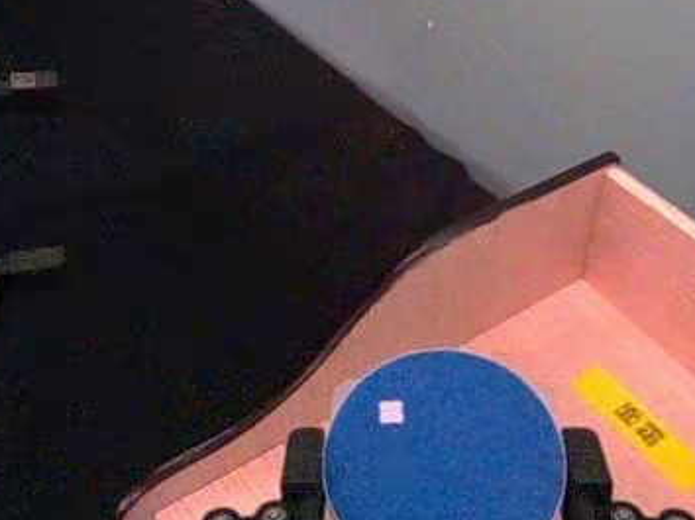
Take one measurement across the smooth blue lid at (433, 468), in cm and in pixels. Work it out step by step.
True size ≈ 4.6 cm
Edges: (322, 468), (566, 468)
Apparent size = 566 - 322 = 244 px
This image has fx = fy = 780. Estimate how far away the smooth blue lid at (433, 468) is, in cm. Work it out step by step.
Distance = focal length * true size / apparent size = 780 * 4.6 / 244 = 14.7 cm
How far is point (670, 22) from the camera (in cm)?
31.6
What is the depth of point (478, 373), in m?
0.154
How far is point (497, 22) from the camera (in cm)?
40.7
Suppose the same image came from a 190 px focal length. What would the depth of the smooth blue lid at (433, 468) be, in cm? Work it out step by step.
Distance = focal length * true size / apparent size = 190 * 4.6 / 244 = 3.6 cm
